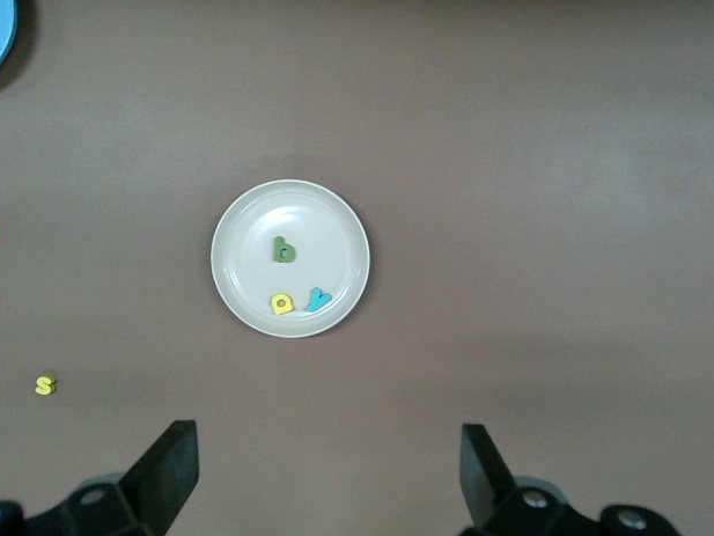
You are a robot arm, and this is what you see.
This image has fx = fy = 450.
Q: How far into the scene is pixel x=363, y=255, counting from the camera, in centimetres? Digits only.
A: 57
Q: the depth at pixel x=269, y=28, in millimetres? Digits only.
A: 560
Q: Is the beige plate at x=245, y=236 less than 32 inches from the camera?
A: yes
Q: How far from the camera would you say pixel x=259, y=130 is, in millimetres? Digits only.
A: 572
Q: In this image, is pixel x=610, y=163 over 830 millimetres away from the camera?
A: no
